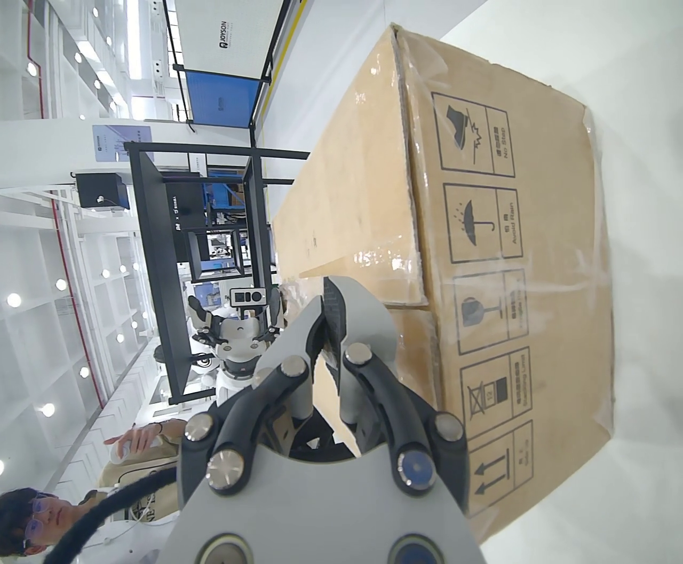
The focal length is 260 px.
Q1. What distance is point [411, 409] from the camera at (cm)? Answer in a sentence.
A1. The estimated depth of point [411, 409] from the camera is 6.8 cm.

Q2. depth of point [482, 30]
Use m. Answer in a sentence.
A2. Looking through the camera, point [482, 30] is about 0.206 m away.

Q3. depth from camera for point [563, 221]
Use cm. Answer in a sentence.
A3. From where the picture was taken, point [563, 221] is about 13.2 cm away.

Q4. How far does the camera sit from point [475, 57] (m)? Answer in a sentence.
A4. Point [475, 57] sits 0.106 m from the camera.

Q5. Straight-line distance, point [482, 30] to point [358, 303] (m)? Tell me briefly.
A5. Straight-line distance, point [482, 30] to point [358, 303]: 0.290 m.

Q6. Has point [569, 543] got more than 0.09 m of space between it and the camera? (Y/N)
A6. Y

